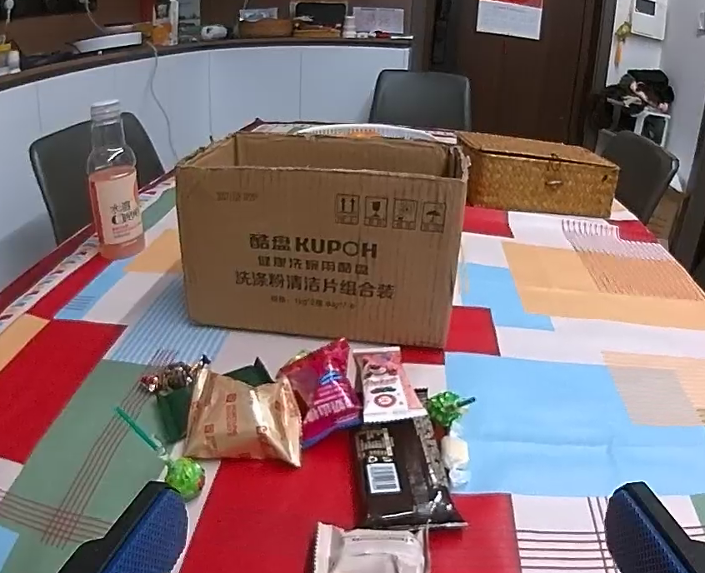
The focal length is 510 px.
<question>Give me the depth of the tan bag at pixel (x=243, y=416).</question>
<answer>315 mm</answer>
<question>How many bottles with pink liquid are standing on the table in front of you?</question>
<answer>There is one bottle with pink liquid.</answer>
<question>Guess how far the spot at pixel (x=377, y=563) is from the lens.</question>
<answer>226 mm</answer>
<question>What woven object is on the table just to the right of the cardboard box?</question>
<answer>A brown wicker box with a lid</answer>
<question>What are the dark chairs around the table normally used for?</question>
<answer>Sitting on</answer>
